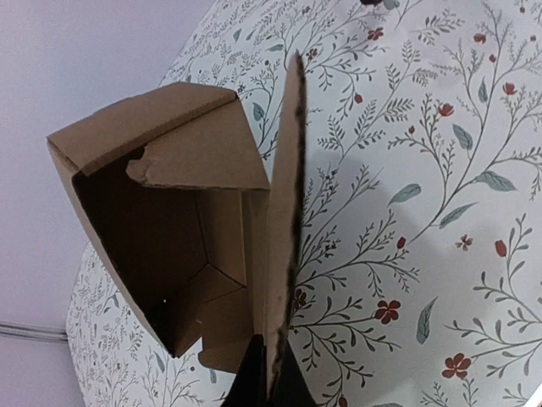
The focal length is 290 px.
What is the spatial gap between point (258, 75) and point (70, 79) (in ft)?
1.286

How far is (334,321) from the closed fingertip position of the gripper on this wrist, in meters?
0.123

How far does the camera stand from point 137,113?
0.133 meters

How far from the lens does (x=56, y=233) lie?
54.3 cm

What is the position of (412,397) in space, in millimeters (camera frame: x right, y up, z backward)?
(96, -132, -145)

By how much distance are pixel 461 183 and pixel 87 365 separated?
716 mm

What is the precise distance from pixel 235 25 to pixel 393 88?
0.328 metres

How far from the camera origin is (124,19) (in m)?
0.444

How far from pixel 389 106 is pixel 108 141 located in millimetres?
207

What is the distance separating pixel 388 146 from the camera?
0.687ft

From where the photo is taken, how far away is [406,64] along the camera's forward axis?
8.43 inches

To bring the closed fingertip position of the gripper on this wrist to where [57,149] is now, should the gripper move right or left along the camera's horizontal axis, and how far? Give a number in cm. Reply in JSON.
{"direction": "left", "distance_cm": 9.1}

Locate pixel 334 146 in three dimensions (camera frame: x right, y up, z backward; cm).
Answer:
(5.6, 4.5, -24.2)

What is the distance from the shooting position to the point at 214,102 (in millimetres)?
144

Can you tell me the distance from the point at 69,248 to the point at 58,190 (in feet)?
0.514

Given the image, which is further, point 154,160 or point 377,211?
point 377,211

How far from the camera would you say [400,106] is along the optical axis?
0.690 feet

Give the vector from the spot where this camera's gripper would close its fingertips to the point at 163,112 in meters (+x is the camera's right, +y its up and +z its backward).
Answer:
(-0.053, 0.095, -0.040)

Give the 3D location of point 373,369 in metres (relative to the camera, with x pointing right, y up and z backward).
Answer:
(0.073, -0.119, -0.168)

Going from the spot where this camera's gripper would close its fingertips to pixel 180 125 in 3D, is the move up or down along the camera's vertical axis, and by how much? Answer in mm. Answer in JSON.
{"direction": "up", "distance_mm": 88}

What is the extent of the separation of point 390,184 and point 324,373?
0.152 meters

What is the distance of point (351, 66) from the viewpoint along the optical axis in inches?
9.91

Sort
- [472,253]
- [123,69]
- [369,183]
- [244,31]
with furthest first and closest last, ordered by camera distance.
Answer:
1. [123,69]
2. [244,31]
3. [369,183]
4. [472,253]

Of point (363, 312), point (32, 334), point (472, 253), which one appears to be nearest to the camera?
point (472, 253)

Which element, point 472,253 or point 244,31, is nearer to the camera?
point 472,253

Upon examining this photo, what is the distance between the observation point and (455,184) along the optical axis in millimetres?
169

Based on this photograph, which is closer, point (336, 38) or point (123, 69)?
point (336, 38)
